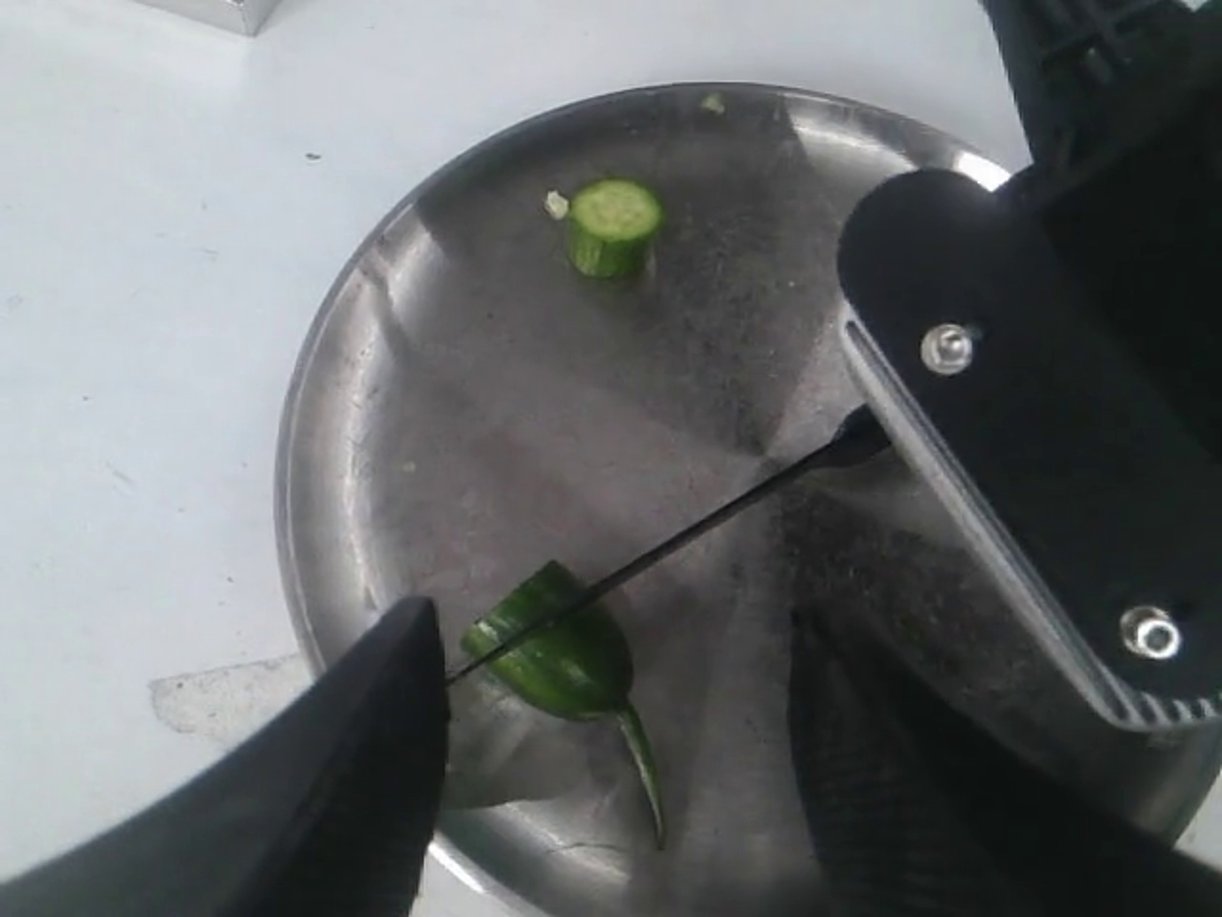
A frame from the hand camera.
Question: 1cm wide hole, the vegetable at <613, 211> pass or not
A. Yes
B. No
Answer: B

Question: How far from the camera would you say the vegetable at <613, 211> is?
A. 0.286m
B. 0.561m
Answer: A

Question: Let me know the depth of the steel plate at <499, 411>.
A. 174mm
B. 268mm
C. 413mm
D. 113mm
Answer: B

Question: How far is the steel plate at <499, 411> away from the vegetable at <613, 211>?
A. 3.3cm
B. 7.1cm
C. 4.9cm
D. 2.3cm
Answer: B

